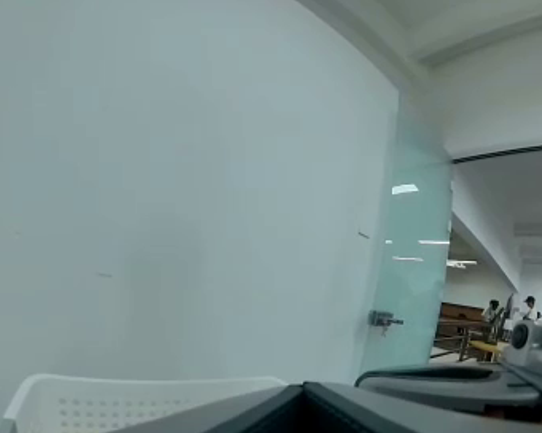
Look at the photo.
camera depth of the point at 372,266 (centimeters) ... 118
the point at 359,301 camera depth (centimeters) ... 112
farther from viewpoint the point at 149,218 vs the point at 279,370 ... point at 279,370
range to the point at 206,239 (centimeters) ... 79
the point at 434,155 distance from viewpoint (centimeters) ... 152
the point at 126,287 distance from lens (centimeters) ... 65
